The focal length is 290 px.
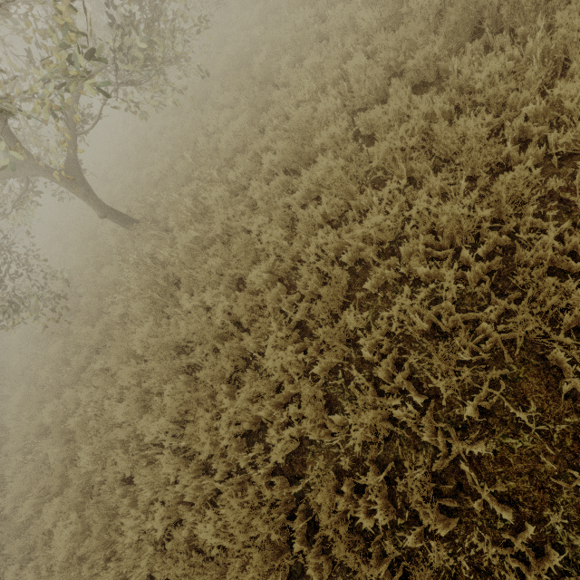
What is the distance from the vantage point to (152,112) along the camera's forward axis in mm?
13719

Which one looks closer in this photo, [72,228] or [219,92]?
[219,92]

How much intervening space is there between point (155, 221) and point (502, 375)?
9.27 m

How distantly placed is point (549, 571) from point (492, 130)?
483cm

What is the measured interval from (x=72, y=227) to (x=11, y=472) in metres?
11.0

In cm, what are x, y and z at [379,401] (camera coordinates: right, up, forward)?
(110, -137, 357)

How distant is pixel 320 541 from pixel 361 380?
1879mm

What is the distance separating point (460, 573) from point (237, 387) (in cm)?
351

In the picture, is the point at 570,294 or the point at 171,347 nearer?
the point at 570,294

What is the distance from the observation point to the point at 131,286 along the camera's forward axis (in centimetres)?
740

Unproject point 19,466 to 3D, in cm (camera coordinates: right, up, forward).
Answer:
(-751, -489, 805)

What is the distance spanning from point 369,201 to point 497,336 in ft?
8.74

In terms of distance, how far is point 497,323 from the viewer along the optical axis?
316 cm

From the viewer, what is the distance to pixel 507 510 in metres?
2.53

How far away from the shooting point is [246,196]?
6969 millimetres

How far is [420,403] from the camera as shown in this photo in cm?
305

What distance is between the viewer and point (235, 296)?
221 inches

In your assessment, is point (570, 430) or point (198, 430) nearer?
point (570, 430)

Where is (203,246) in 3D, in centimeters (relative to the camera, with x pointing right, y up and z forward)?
(-213, 108, 713)

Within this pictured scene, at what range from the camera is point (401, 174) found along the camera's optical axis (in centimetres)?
445

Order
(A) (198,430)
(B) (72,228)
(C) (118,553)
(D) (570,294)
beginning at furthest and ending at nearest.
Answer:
(B) (72,228), (C) (118,553), (A) (198,430), (D) (570,294)

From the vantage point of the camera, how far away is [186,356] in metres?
5.81

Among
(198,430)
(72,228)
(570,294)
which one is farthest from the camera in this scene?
(72,228)
